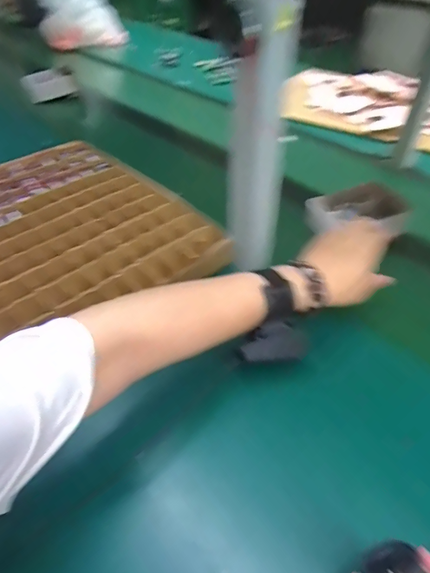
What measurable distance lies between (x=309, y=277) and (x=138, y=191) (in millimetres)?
322

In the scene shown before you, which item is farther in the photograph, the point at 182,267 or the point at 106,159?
the point at 106,159

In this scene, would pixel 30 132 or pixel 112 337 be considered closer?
pixel 112 337

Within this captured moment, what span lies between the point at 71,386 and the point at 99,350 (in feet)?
0.124

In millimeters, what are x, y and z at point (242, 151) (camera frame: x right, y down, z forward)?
(29, -140, 395)

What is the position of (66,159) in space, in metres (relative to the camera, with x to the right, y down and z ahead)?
(-0.254, -0.219, 0.667)

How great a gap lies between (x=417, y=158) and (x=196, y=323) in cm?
61.3

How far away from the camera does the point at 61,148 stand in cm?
69.9

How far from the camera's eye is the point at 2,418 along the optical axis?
0.219 meters

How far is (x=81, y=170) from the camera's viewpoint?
2.068 feet

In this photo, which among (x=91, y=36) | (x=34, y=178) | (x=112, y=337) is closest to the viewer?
(x=112, y=337)

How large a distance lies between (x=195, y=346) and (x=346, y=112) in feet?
2.488

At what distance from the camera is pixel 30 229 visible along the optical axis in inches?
20.94

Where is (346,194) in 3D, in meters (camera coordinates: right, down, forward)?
(0.199, -0.138, 0.564)

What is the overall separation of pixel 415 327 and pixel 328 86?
0.780 meters

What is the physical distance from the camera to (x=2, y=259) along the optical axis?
486mm

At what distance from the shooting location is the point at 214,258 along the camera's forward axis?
469 mm

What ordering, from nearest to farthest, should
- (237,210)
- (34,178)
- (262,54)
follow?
(262,54) < (237,210) < (34,178)

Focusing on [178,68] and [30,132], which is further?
[30,132]

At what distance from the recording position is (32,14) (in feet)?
4.268

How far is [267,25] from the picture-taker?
0.308 meters

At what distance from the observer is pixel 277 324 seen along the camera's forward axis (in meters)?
0.379
